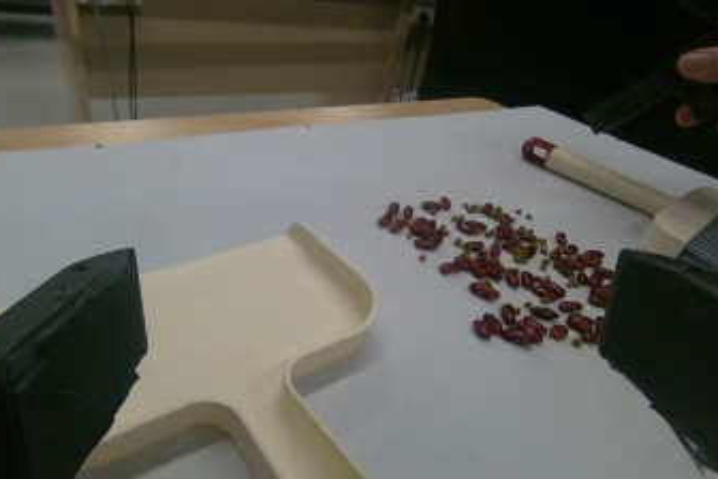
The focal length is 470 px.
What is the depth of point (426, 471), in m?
0.182
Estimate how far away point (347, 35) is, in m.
1.641
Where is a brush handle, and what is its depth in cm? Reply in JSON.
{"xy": [543, 155], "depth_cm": 48.2}
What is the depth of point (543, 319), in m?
0.271
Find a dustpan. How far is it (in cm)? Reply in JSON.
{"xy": [257, 313], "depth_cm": 23.9}
